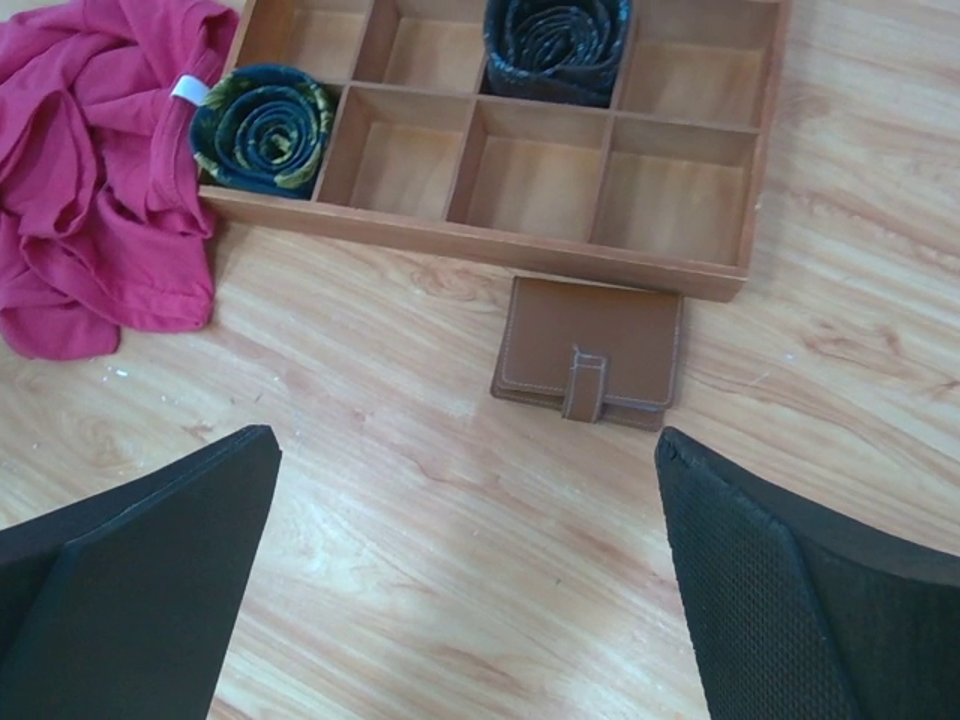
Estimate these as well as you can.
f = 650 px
Is the 300 millimeters finger gap wide enough to fit the card holder at (590, 351)? (Y/N)
Y
In the camera image, is the card holder at (590, 351) up or down from the red cloth at (63, 146)?
Down
From the viewpoint of the camera, is the red cloth at (63, 146) to the right or left of the card holder at (590, 351)?
Left
